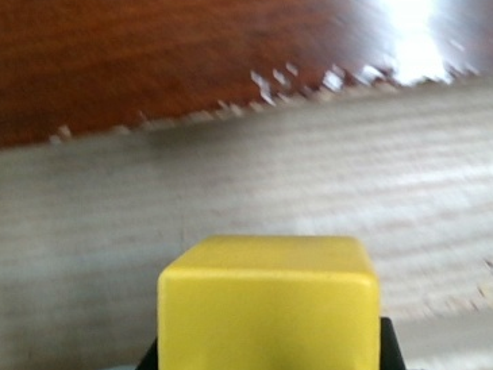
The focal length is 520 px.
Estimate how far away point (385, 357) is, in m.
0.130
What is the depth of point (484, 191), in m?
0.239
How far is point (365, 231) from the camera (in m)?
0.237
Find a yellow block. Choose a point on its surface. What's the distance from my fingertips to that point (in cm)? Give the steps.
Where the fingertips would meet: pixel (283, 344), depth ~ 16.4 cm
Yellow block: pixel (270, 324), depth ~ 11.4 cm
Ahead = object depth - fingertip depth = 11.4 - 16.4 = -5.0 cm
Right of the fingertips ~ 0.0 cm
Down from the fingertips ~ -2.3 cm
Distance = sqrt(ahead**2 + right**2 + down**2) = sqrt((-5.0)**2 + 0.0**2 + (-2.3)**2) = 5.5 cm
